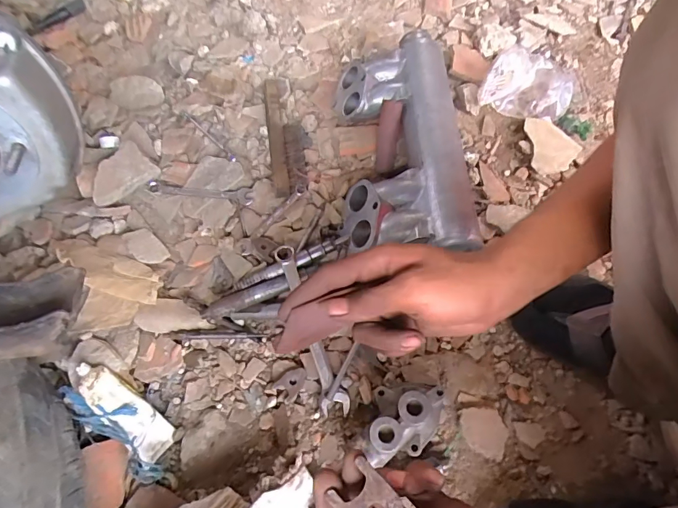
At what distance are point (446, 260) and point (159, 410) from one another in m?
0.38

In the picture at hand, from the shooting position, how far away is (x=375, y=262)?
30.1 cm

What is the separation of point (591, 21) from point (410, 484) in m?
0.92

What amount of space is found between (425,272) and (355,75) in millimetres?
474

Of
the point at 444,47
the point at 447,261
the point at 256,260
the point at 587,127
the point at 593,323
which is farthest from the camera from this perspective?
the point at 444,47

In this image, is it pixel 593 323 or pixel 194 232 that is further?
pixel 194 232

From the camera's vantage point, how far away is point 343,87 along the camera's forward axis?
66.3cm

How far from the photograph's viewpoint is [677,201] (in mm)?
202

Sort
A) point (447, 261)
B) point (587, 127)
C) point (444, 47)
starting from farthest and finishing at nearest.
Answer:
point (444, 47) > point (587, 127) > point (447, 261)

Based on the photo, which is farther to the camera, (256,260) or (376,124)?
(376,124)

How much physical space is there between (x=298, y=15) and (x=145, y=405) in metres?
0.71

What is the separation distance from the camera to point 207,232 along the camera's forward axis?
1.949 feet

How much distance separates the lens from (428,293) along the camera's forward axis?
27.0cm

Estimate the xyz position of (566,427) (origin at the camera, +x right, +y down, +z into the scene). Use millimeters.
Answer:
(250, 190, 469)

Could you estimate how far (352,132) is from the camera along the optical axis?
0.66 meters

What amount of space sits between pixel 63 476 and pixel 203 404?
14.0 cm

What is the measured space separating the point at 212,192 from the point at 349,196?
0.19m

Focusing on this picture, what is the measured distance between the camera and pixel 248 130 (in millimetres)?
673

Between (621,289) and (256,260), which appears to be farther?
(256,260)

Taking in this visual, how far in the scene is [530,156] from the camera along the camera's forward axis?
2.134ft

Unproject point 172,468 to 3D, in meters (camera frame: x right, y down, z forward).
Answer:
(-0.176, 0.227, 0.454)

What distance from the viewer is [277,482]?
397 millimetres

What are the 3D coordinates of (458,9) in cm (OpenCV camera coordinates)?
(22.5, -46.0, 80.5)
